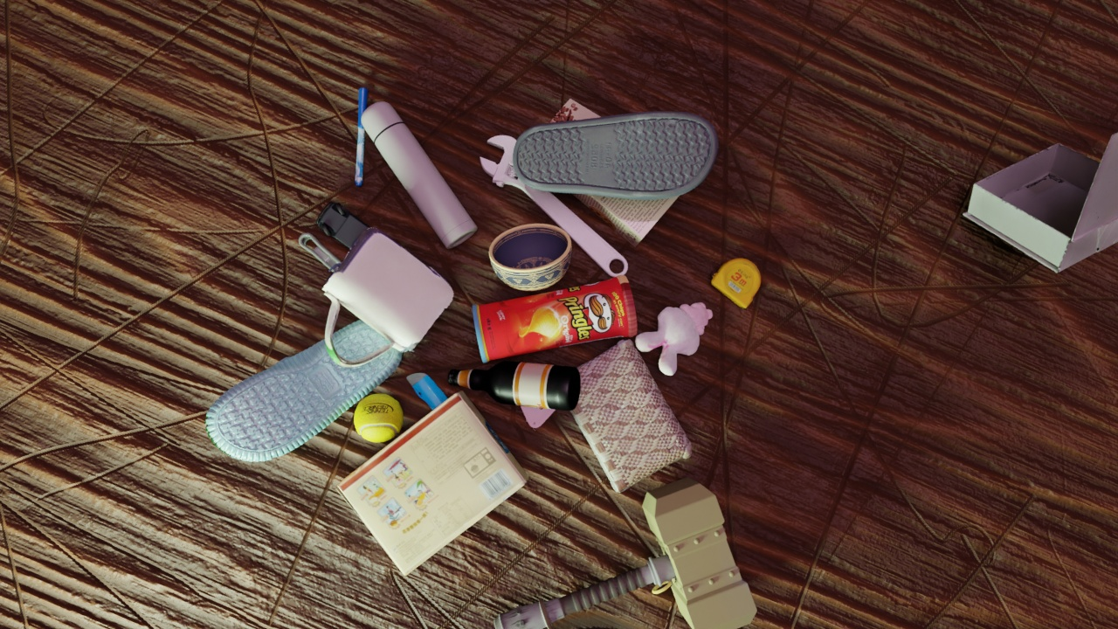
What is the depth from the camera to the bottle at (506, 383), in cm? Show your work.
Opposite edges: (447, 376), (580, 390)
True size parallel to the image plane ≈ 18.1 cm
Apparent size = sqrt((580 - 447)^2 + (390 - 376)^2) = 134 px
Focal length ≈ 800 px
Distance from the camera = focal length * true size / apparent size = 800 * 18.1 / 134 = 108.1 cm
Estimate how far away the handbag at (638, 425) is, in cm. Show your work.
Opposite edges: (592, 358), (654, 472)
True size parallel to the image plane ≈ 18.0 cm
Apparent size = sqrt((654 - 592)^2 + (472 - 358)^2) = 130 px
Distance from the camera = focal length * true size / apparent size = 800 * 18.0 / 130 = 110.8 cm
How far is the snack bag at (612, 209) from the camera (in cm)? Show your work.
Opposite edges: (552, 119), (654, 226)
True size parallel to the image plane ≈ 20.8 cm
Apparent size = sqrt((654 - 552)^2 + (226 - 119)^2) = 148 px
Distance from the camera = focal length * true size / apparent size = 800 * 20.8 / 148 = 112.4 cm
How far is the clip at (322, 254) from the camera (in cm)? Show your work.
Opposite edges: (299, 236), (337, 267)
True size parallel to the image plane ≈ 6.8 cm
Apparent size = sqrt((337 - 299)^2 + (267 - 236)^2) = 49 px
Distance from the camera = focal length * true size / apparent size = 800 * 6.8 / 49 = 111.0 cm
